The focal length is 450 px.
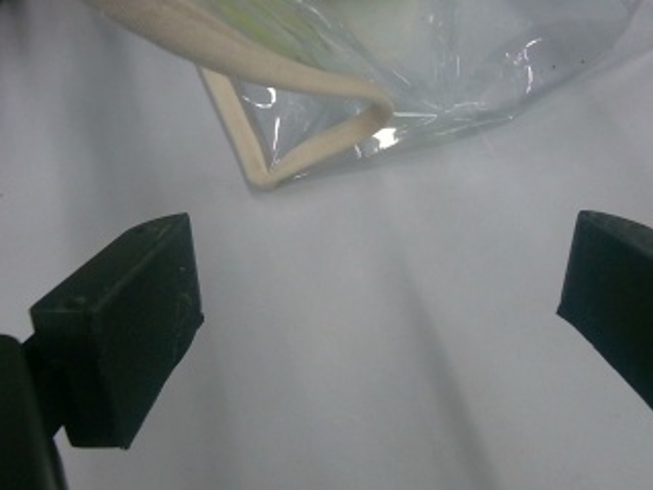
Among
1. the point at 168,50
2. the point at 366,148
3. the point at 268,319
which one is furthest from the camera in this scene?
the point at 366,148

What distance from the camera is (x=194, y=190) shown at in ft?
0.689

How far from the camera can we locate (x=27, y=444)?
5.2 cm

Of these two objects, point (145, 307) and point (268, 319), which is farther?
point (268, 319)

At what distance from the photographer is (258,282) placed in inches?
7.51

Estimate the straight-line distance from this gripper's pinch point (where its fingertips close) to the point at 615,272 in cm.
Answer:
5.0

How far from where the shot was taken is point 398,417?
0.545 ft

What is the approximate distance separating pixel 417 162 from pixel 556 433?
124 mm

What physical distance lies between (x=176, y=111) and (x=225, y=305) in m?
0.106

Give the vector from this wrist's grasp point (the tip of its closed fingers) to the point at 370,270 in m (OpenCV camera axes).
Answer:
(0.004, 0.004, 0.076)

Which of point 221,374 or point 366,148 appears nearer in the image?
point 221,374

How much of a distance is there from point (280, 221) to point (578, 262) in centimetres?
13.1

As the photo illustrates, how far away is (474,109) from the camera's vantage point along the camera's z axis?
209 millimetres

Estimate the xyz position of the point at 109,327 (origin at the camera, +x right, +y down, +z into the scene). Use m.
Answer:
(-0.033, 0.013, 0.070)

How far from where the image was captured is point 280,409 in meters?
0.172

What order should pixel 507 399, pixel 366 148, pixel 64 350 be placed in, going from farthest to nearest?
1. pixel 366 148
2. pixel 507 399
3. pixel 64 350

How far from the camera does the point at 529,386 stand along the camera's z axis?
16.4 cm

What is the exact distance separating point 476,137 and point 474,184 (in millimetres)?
25

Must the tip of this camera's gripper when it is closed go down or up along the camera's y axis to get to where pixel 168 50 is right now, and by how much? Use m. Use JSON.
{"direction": "up", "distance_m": 0.046}

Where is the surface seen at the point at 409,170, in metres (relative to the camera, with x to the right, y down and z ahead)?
(0.038, -0.034, 0.202)

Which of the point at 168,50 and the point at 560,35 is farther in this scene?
the point at 560,35

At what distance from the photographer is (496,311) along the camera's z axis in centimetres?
17.6

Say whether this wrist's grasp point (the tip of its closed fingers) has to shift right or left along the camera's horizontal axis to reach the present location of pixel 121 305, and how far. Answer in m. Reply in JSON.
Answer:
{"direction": "left", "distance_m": 0.048}

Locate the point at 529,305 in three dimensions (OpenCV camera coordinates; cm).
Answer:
(8.2, 2.4, 17.5)

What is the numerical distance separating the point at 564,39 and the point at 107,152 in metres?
0.236

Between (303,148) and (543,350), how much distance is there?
0.128m

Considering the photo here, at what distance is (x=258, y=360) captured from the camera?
0.180 meters
